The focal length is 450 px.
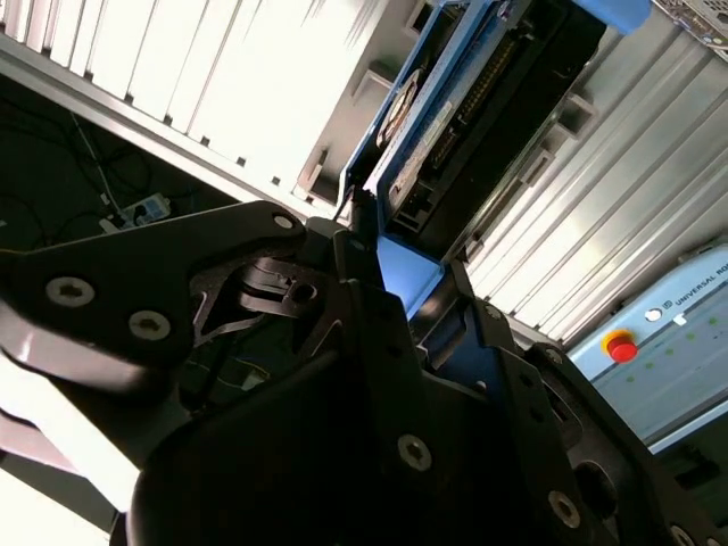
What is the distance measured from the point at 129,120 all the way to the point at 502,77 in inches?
16.86

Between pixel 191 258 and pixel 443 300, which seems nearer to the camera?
pixel 191 258

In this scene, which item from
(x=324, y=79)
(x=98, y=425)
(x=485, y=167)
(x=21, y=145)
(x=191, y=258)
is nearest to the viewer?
(x=98, y=425)

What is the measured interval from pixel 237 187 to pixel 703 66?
0.45 meters

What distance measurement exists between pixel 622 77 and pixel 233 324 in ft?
1.46

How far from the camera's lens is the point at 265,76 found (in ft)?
1.36

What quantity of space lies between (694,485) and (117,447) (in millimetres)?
2575

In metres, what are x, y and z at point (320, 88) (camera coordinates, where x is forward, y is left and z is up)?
(0.418, 0.039, 0.170)

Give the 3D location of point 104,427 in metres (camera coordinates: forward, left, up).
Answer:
(0.062, 0.036, -0.022)

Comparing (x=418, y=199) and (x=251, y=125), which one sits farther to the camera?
(x=251, y=125)

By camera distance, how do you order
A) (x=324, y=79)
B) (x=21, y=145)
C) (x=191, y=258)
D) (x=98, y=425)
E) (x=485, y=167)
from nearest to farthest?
(x=98, y=425) → (x=191, y=258) → (x=485, y=167) → (x=324, y=79) → (x=21, y=145)

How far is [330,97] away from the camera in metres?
0.42

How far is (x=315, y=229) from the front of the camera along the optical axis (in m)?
0.12

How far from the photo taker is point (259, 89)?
1.379 ft

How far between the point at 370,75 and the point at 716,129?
0.34m

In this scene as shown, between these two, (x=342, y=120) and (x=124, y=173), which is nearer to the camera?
(x=342, y=120)

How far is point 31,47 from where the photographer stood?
1.337 feet

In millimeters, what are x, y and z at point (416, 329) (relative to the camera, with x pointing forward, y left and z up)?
(139, -17, -18)

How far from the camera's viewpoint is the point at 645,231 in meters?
0.48

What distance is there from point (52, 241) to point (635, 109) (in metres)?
1.59

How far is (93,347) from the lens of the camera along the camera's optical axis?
0.06 m

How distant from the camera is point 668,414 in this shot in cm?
58.1

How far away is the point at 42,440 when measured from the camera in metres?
0.07
